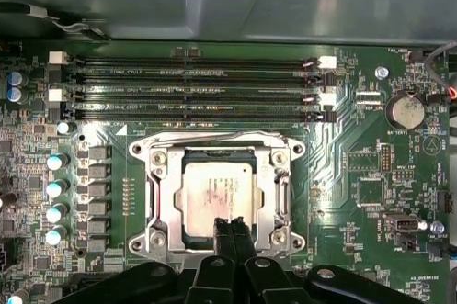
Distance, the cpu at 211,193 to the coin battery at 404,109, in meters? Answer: ~0.125 m
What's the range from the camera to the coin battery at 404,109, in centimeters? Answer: ~21.7 cm
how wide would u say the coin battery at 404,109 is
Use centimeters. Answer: ~2.3 cm
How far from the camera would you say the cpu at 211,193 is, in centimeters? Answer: ~20.8 cm
